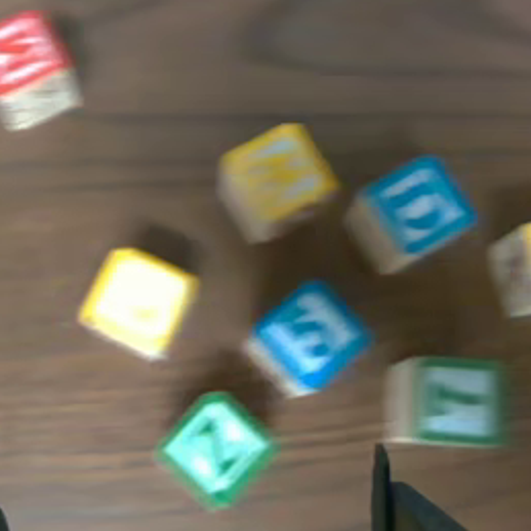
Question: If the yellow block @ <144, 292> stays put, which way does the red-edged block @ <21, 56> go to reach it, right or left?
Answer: Right.

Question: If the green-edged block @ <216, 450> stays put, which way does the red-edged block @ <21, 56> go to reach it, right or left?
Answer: Right.

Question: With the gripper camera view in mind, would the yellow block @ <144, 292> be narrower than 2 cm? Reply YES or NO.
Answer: NO.

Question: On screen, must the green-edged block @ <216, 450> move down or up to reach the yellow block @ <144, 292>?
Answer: Up.

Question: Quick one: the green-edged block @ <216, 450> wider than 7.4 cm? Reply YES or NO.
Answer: NO.

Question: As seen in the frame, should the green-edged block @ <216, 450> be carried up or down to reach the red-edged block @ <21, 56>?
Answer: Up.

